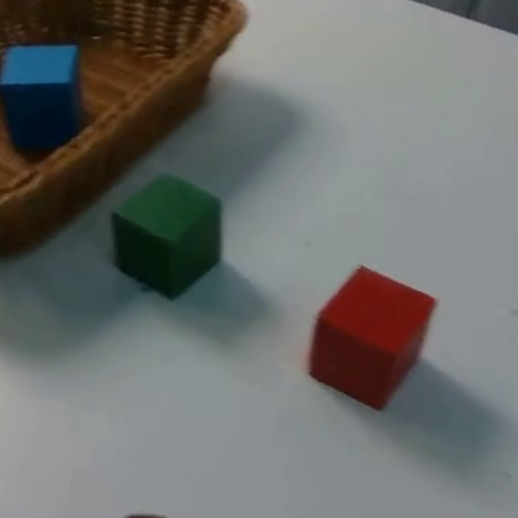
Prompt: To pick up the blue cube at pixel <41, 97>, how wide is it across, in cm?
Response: Approximately 5.5 cm.

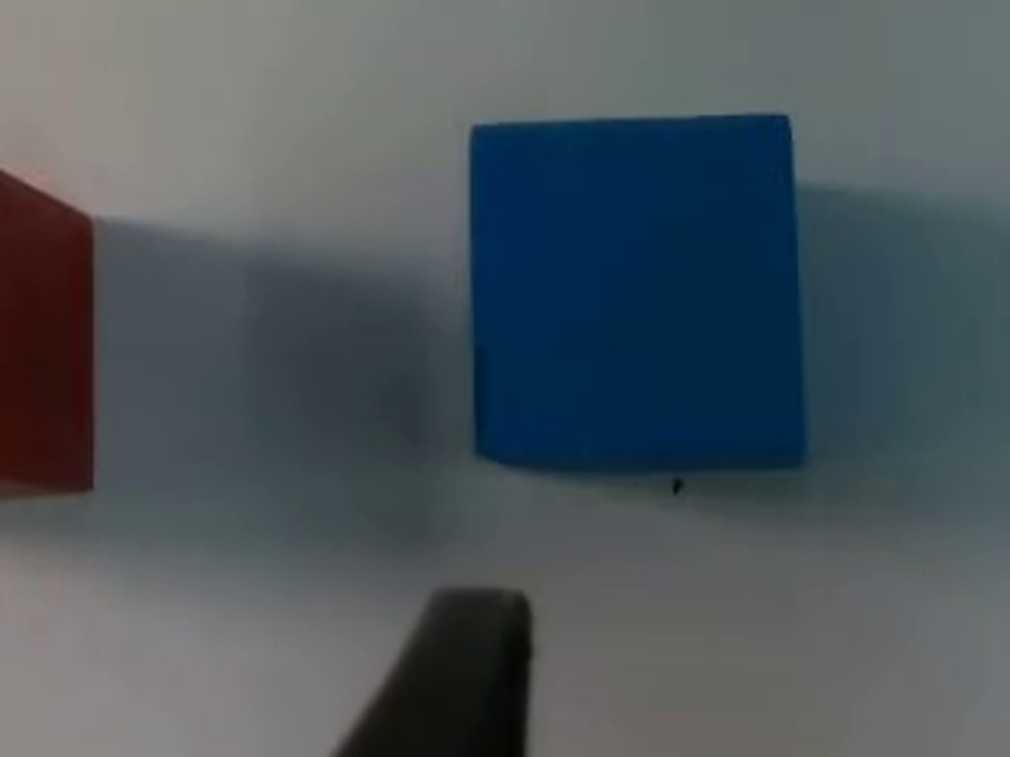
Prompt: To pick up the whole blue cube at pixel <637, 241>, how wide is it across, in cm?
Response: Approximately 4.8 cm.

